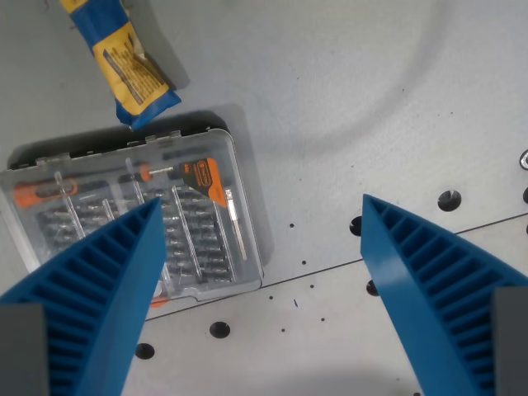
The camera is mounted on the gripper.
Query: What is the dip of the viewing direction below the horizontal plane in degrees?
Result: 66
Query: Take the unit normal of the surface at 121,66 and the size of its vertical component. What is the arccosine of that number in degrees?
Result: 6
